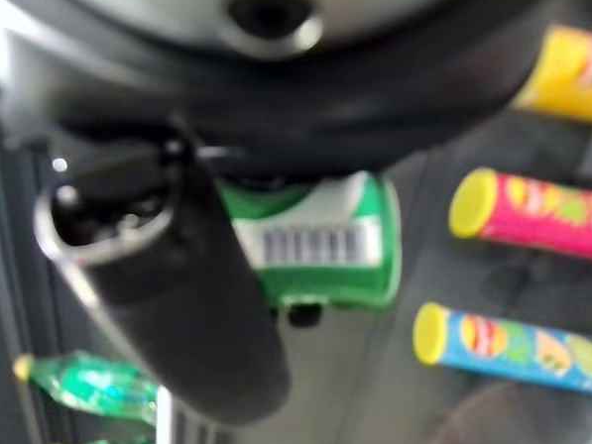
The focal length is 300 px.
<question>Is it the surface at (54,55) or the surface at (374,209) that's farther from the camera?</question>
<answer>the surface at (374,209)</answer>
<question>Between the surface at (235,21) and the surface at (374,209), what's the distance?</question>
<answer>approx. 2.4 inches</answer>
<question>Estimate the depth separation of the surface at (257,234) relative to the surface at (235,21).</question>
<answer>approx. 1.8 inches</answer>
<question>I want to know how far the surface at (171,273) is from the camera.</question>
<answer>approx. 2.5 inches</answer>
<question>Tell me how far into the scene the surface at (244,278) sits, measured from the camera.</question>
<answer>approx. 3.0 inches</answer>
